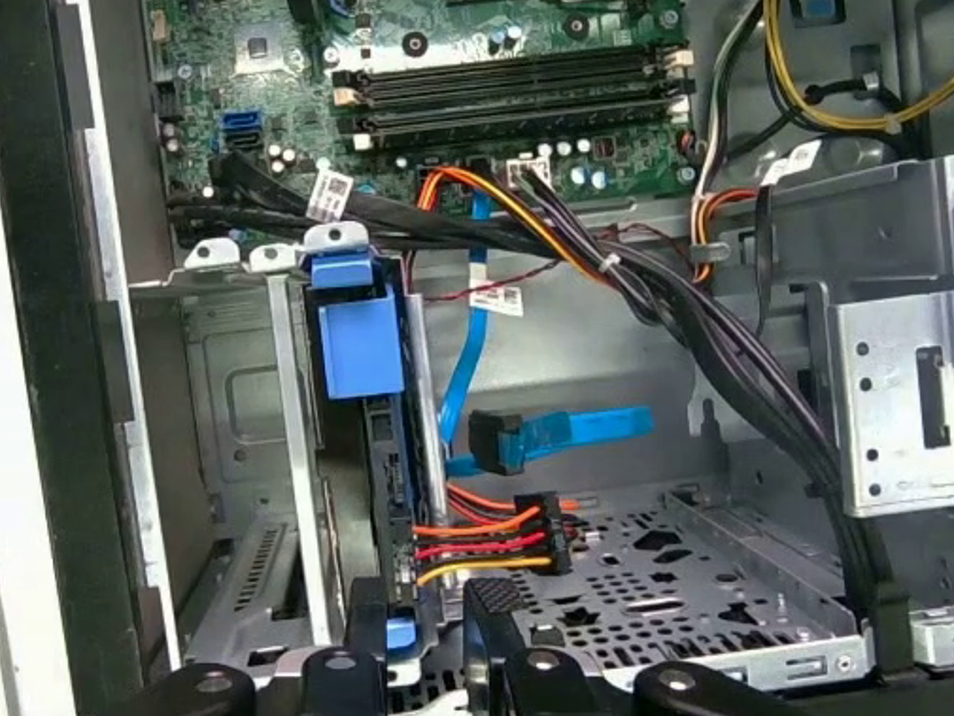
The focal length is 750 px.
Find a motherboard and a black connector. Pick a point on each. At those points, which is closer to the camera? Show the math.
Motherboard: at (374, 23), depth ≈ 34.1 cm
Black connector: at (546, 501), depth ≈ 22.1 cm
Compare the depths: 22.1 < 34.1
Answer: black connector
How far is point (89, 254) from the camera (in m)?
0.190
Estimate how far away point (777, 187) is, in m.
0.280
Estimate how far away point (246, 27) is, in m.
0.338
